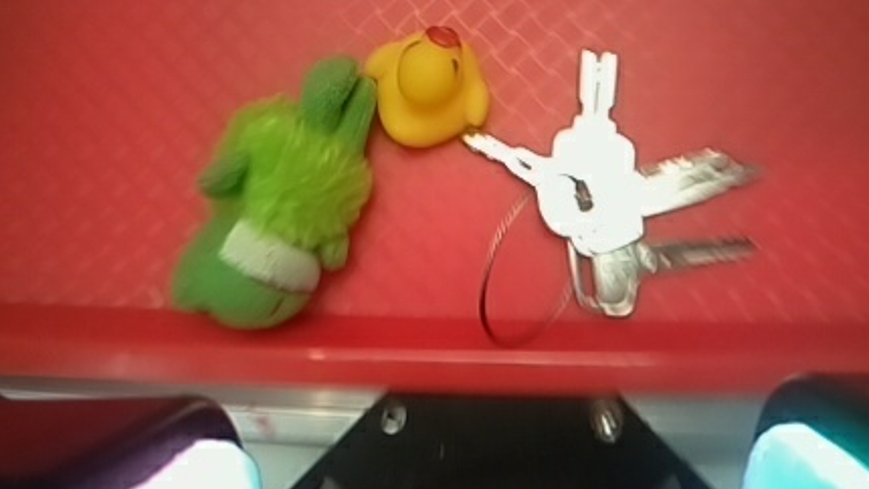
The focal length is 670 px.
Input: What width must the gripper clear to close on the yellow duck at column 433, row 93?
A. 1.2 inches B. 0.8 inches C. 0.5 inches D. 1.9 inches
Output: A. 1.2 inches
